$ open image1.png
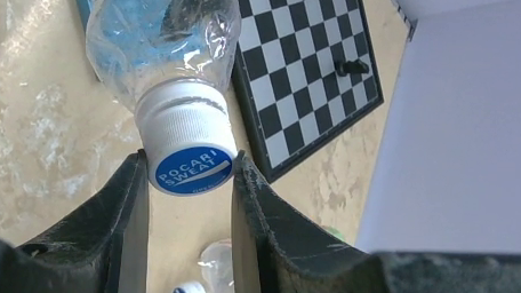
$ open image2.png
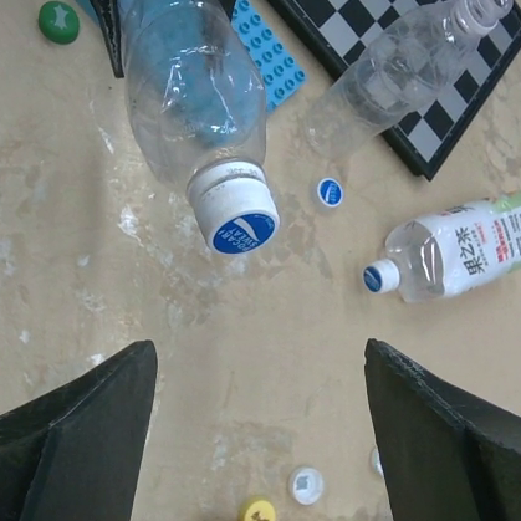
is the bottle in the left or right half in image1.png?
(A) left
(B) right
(A) left
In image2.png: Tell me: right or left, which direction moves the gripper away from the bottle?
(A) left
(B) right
(A) left
